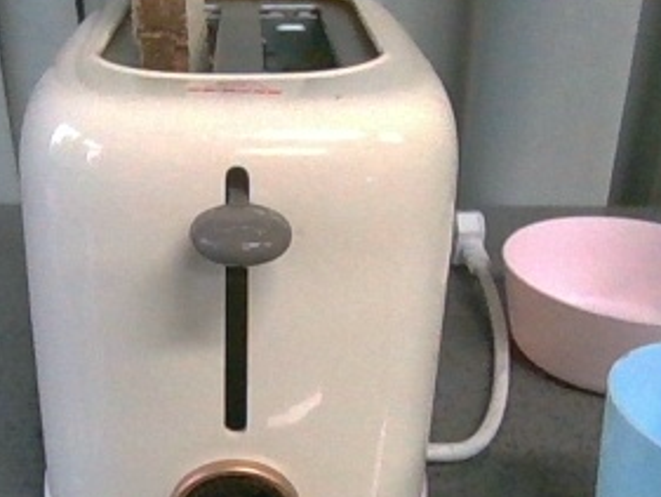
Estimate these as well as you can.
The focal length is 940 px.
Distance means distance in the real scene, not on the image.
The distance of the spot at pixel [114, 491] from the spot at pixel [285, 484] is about 51 mm.
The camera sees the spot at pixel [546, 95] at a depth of 618 mm.
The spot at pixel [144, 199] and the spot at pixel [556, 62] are 429 mm apart.
